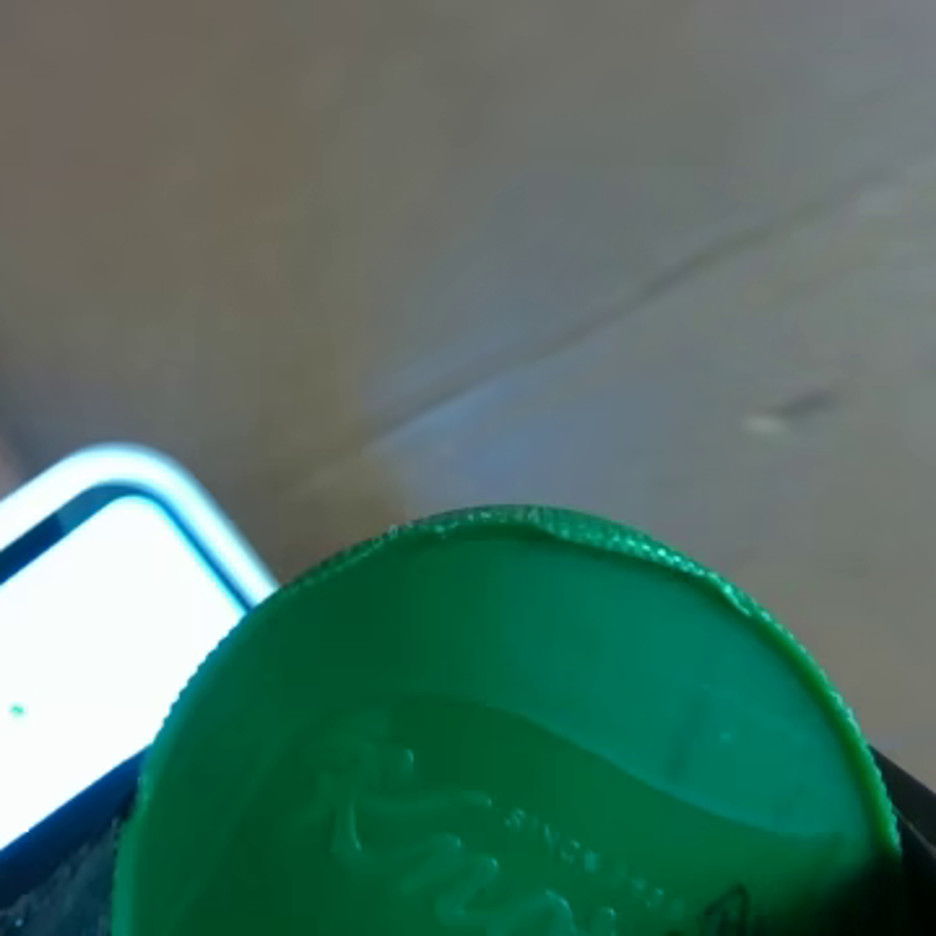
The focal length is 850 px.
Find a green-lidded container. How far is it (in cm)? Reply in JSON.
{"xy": [508, 739], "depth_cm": 7.2}
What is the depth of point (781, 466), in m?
0.21
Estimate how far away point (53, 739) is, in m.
0.17
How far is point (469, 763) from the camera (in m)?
0.07
